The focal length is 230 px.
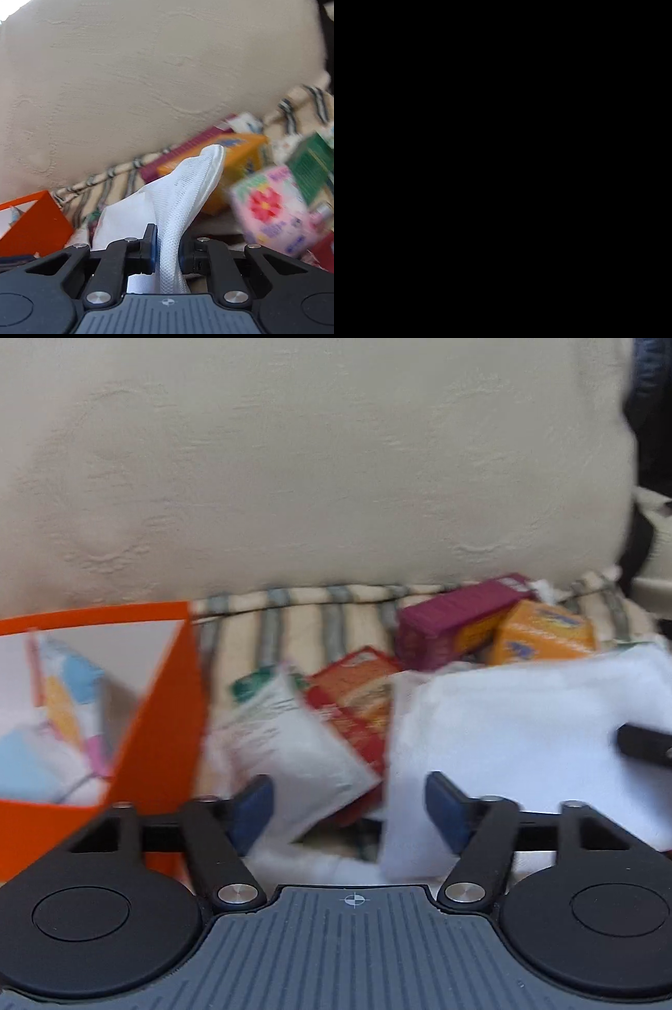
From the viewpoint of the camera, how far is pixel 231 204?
0.18m

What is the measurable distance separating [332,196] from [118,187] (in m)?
0.34

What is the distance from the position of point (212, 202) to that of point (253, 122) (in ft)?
0.48

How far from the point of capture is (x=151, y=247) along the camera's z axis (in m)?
0.10

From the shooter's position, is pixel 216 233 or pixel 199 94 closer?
pixel 216 233

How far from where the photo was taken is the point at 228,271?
0.227 feet

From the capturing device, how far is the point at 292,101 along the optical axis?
311 mm

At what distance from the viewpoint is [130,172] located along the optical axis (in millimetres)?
428

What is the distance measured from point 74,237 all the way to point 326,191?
1.160ft

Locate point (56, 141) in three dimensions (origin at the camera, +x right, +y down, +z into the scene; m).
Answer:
(-0.236, -0.056, 0.460)

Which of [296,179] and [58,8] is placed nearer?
[296,179]

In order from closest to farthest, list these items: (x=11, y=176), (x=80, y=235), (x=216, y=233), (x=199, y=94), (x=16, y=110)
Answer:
(x=216, y=233) < (x=80, y=235) < (x=199, y=94) < (x=16, y=110) < (x=11, y=176)

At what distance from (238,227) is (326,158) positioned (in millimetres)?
117

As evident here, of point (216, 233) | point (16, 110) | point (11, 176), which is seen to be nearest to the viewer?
point (216, 233)

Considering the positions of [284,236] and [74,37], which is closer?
[284,236]

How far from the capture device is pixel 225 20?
1.035 feet

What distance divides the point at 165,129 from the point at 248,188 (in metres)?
0.25

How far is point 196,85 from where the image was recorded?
0.36 m

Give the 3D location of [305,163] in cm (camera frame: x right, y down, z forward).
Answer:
(13.3, -0.4, 19.7)

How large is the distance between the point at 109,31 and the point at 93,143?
0.718 feet

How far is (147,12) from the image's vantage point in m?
0.34

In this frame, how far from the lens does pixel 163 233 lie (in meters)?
0.11

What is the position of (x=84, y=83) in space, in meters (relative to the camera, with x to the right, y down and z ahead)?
(-0.156, -0.159, 0.402)
